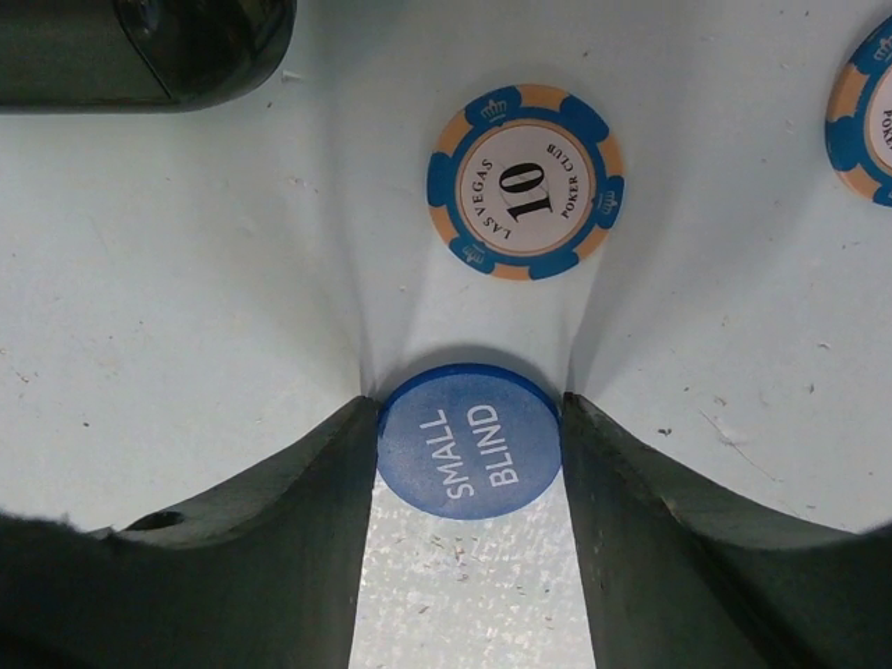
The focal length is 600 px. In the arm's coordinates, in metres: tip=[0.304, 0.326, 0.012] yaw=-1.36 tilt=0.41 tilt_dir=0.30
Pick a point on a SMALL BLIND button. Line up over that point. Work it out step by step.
SMALL BLIND button: pixel (470, 441)
Going straight down, the gripper lands at: (467, 405)
Gap right in the image ≈ 0.001 m
Gap up in the image ≈ -0.009 m
Image right, in the arm's axes = (cos(yaw), sin(yaw)) = (cos(-1.36), sin(-1.36)) = (0.209, -0.978)
Image up, in the arm's axes = (-sin(yaw), cos(yaw)) = (0.978, 0.209)
Move = gap right * image right + gap up * image up = 0.001 * (0.209, -0.978) + (-0.009) * (0.978, 0.209) = (-0.009, -0.003) m
Target = tip + move = (0.304, 0.326) + (-0.009, -0.003) = (0.295, 0.323) m
Length of the move = sqrt((-0.009)^2 + (-0.003)^2) = 0.009 m
Lined up to begin with (within 0.02 m)? 0.009 < 0.02, so yes
